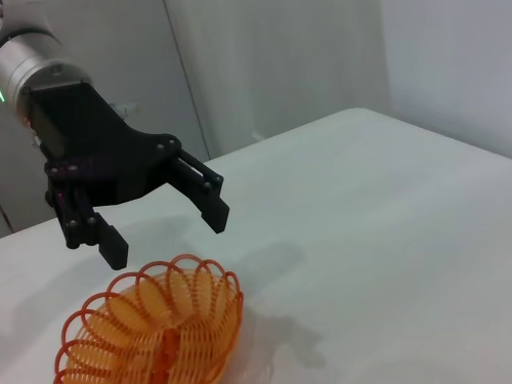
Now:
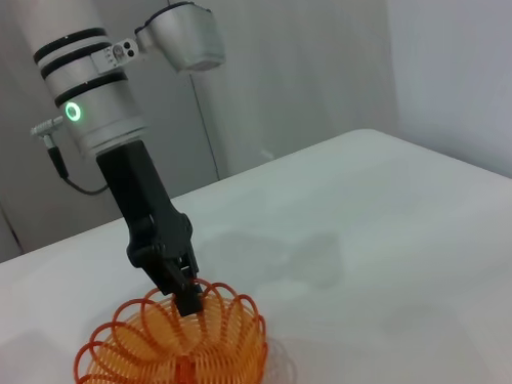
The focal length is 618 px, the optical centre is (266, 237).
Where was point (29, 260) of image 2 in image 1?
[24, 237]
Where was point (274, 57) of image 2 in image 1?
[266, 38]
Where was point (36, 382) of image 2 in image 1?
[35, 353]
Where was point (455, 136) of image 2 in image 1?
[445, 115]
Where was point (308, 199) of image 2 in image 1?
[301, 176]
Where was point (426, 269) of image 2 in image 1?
[416, 243]
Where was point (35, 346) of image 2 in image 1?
[33, 319]
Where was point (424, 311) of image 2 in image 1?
[414, 283]
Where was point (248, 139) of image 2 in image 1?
[239, 121]
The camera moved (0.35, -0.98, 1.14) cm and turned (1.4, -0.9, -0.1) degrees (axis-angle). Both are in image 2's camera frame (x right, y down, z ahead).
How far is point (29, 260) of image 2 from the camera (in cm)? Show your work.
In image 1: (24, 237)
Lens distortion: small
Without the rotation = (24, 237) rotated by (-1.4, 0.9, 0.1) degrees = (35, 252)
Parallax in y = 252 - 260 = -8 px, too small to triangulate
Estimated depth: about 75.3 cm
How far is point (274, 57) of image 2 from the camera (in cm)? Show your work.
In image 1: (266, 38)
Lens distortion: small
Without the rotation = (266, 38) rotated by (-1.4, 0.9, 0.1) degrees = (276, 55)
Parallax in x = 276 - 274 = 2 px, too small to triangulate
Estimated depth: about 133.0 cm
